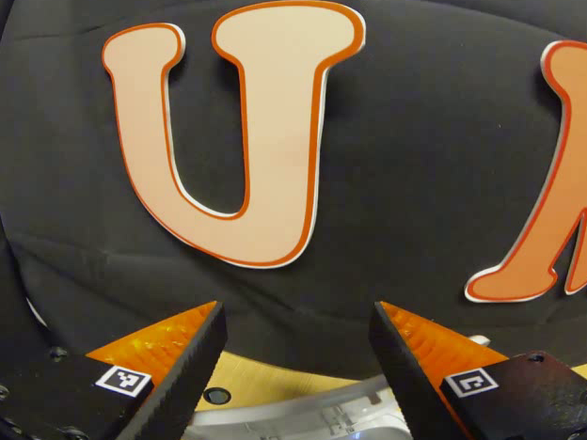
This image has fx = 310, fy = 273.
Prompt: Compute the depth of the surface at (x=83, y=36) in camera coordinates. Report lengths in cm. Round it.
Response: 22cm.

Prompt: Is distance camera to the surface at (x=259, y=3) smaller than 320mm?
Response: Yes.

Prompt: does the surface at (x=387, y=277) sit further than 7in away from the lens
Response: Yes.

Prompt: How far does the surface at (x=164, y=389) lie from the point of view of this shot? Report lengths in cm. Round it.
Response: 8cm.

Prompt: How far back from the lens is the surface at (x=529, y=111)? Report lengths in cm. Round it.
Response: 16cm.

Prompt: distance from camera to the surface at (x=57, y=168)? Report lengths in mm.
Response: 317mm.

